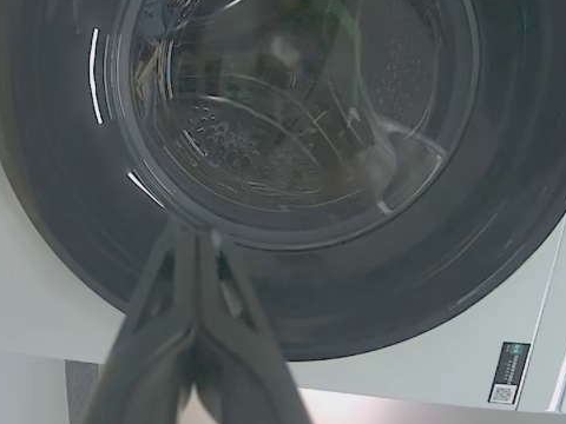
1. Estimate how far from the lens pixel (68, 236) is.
17.9 in
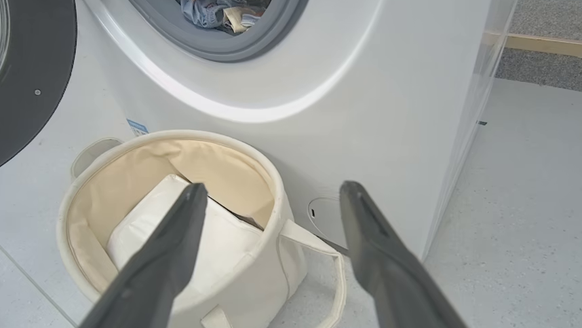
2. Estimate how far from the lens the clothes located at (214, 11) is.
17.6 in
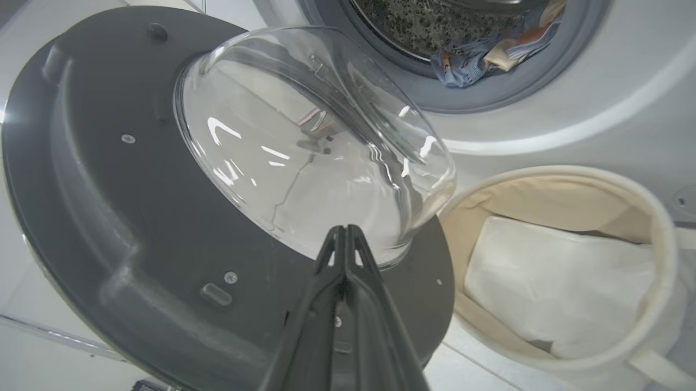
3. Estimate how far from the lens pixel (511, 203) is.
18.3 in
